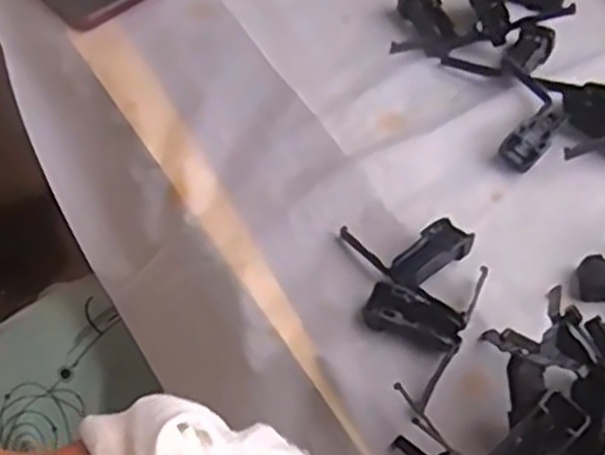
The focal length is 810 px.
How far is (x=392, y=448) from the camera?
35.7cm

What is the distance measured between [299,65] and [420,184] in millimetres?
110

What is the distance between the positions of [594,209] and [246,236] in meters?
0.186

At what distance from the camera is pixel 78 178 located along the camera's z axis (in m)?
0.465

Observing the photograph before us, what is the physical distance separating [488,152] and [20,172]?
0.679 meters

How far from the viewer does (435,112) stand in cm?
49.3

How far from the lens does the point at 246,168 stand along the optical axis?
17.64 inches

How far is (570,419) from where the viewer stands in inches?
12.96

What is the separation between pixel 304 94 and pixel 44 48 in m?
0.158

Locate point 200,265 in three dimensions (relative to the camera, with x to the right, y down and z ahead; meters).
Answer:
(-0.053, 0.020, 0.418)

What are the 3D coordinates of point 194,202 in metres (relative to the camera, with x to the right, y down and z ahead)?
(-0.057, -0.012, 0.432)

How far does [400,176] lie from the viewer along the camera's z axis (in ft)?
1.469

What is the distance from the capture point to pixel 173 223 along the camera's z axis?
434mm

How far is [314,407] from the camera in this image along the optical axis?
0.376 metres

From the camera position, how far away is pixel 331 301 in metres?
0.401

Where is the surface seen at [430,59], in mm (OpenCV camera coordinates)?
(75, -97, 505)
